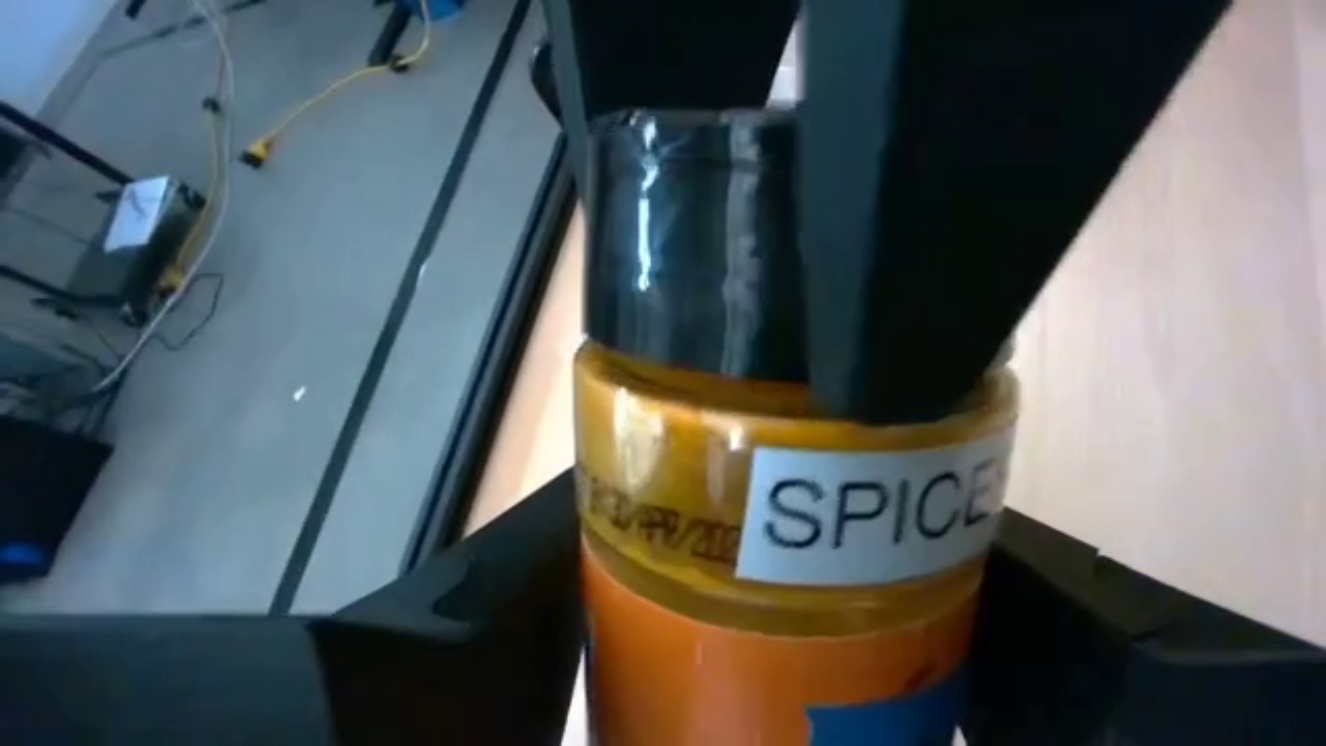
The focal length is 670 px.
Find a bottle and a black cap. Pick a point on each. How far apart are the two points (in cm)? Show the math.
Bottle: pixel (790, 525), depth ≈ 5.6 cm
Black cap: pixel (693, 262), depth ≈ 5.8 cm
Difference in the image plane ≈ 2.4 cm
Depth difference = 5.8 - 5.6 = 0.2 cm
Distance = √(difference in the image plane² + depth difference²) = √(2.4² + 0.2²) = 2.4 cm
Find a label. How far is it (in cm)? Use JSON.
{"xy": [862, 517], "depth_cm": 5.6}
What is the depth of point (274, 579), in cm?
184.2
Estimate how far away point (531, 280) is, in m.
0.449
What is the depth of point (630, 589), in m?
0.066
